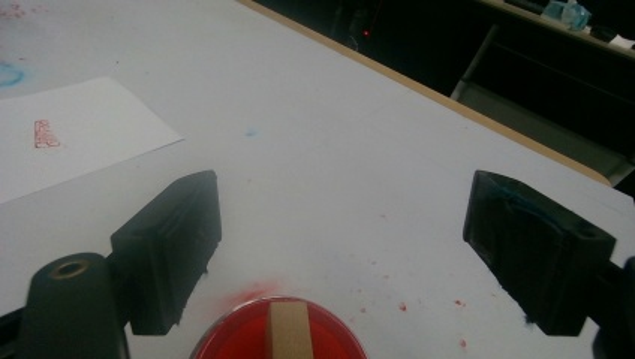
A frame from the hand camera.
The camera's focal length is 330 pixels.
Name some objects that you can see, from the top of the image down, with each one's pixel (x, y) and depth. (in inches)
white paper sheet: [50, 138]; 8.6 in
wooden block: [288, 328]; 4.9 in
red ink pad: [240, 332]; 5.6 in

